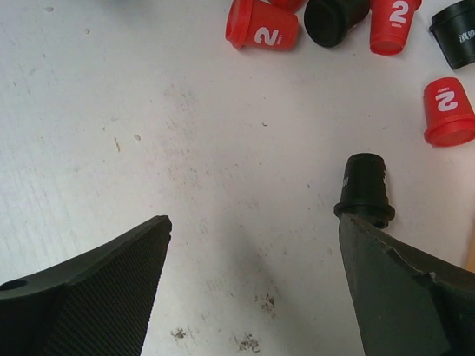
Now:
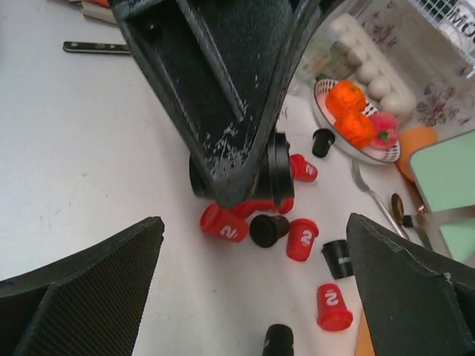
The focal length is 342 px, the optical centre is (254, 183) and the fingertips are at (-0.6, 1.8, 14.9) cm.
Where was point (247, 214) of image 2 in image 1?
out of view
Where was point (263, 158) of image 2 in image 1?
out of view
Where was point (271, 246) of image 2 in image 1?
[339, 42]
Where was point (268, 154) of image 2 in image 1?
out of view
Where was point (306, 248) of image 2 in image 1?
[400, 31]
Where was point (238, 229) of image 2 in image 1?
[281, 29]
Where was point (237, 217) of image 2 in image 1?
[278, 9]
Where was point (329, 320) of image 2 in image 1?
[443, 134]
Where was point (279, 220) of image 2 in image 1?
out of view
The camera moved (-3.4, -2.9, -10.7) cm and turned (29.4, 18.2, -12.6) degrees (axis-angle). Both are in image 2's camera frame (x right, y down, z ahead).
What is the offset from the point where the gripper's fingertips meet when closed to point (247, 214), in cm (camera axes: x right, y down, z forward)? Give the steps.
Same point in image 1: out of view, so can't triangulate
Depth ≈ 37.3 cm
Right of the camera = (x − centre x) × depth / focal length = (247 − 254) × 37.3 / 342 = -0.8 cm
Down from the camera = (y − centre y) × depth / focal length = (214 − 183) × 37.3 / 342 = 3.4 cm
Offset = (right, down, depth) − fingertips = (-0.8, 3.4, 37.3) − (-0.6, 1.8, 14.9) = (-0.2, 1.6, 22.4) cm
Between the fingers? no
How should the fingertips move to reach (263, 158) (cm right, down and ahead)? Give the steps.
Same point in image 1: out of view, so can't triangulate
Depth ≈ 13.0 cm
Right of the camera = (x − centre x) × depth / focal length = (263 − 254) × 13.0 / 342 = 0.3 cm
Down from the camera = (y − centre y) × depth / focal length = (158 − 183) × 13.0 / 342 = -1.0 cm
Offset = (right, down, depth) − fingertips = (0.3, -1.0, 13.0) − (-0.6, 1.8, 14.9) = (0.9, -2.8, -1.9) cm
Between the fingers? no
